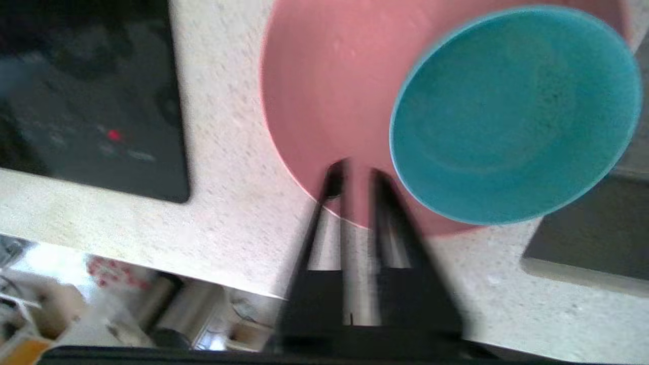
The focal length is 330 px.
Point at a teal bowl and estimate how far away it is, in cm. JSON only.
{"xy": [512, 111], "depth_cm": 20.5}
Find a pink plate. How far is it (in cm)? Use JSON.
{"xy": [314, 101], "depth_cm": 22.4}
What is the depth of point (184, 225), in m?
0.313
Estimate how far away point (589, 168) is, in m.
0.179
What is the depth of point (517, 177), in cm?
21.0
